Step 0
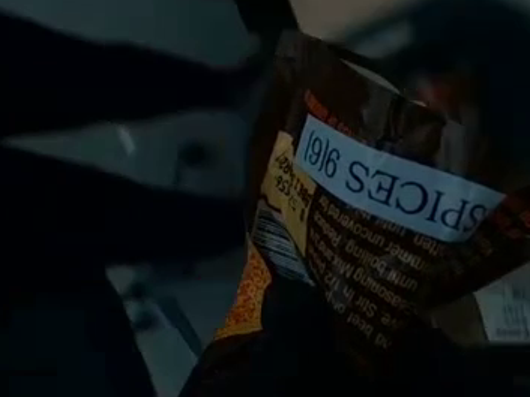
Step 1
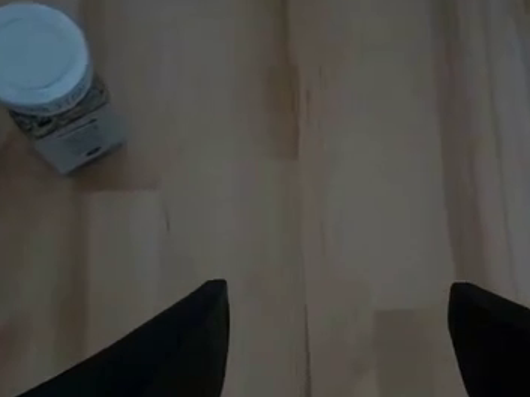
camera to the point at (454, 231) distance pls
About 34.7cm
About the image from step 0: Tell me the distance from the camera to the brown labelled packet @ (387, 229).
About 8.5cm
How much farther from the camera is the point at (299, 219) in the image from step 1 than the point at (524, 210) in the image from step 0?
25.1cm
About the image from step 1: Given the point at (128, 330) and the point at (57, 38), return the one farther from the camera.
The point at (128, 330)
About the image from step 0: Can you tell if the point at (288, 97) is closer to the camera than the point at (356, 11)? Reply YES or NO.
YES
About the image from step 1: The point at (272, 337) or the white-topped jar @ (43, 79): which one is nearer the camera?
The white-topped jar @ (43, 79)
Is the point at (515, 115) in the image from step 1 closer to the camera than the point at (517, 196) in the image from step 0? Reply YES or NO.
NO
